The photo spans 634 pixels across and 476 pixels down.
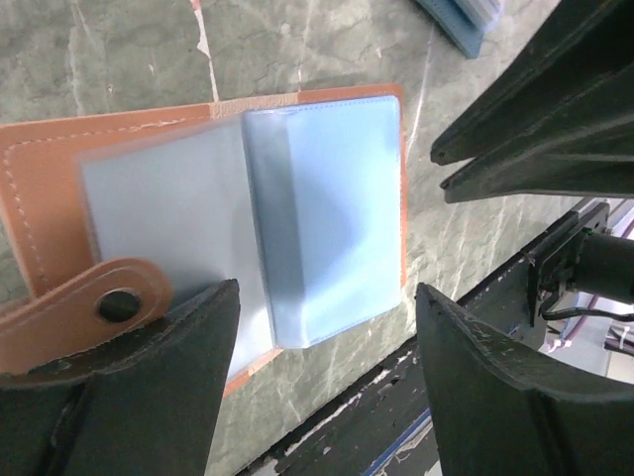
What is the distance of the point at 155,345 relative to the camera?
0.296 ft

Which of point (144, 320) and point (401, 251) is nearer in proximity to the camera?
point (144, 320)

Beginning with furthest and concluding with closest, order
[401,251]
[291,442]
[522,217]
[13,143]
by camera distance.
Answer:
[522,217] → [401,251] → [291,442] → [13,143]

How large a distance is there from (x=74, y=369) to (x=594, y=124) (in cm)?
13.5

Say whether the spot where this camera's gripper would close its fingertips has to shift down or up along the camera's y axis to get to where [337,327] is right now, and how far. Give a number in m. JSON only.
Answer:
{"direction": "down", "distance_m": 0.020}

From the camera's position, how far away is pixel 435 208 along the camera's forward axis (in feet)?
0.812

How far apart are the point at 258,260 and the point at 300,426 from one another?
9.8cm

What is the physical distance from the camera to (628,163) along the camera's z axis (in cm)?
14.4

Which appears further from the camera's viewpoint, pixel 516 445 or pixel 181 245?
pixel 181 245

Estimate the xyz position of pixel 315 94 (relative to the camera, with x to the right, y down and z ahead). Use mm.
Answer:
(0, -57, 172)

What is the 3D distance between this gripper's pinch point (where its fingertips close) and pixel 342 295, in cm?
3.2

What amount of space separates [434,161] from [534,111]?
0.126 feet

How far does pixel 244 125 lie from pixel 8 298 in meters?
0.086

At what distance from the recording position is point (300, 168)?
0.153 metres

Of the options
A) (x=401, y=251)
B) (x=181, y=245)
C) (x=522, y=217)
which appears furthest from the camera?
(x=522, y=217)

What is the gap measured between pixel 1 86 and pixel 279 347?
0.417 ft

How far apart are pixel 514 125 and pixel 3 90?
15.2 cm

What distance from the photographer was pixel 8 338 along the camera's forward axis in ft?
0.355

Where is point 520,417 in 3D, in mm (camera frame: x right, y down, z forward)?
(29, 26, 60)

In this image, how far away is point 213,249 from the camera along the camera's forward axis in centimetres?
14.8

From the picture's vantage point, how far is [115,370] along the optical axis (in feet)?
0.246

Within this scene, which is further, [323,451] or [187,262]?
[323,451]

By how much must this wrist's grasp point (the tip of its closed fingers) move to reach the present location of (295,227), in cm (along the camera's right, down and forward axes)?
(-1.1, -2.2, 0.9)

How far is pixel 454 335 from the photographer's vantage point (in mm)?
96

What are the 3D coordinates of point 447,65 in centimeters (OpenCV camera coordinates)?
(7.0, -9.2, 22.5)

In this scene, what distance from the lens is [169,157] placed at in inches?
5.35

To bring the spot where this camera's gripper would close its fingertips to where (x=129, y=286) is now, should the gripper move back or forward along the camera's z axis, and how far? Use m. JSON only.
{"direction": "back", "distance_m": 0.025}
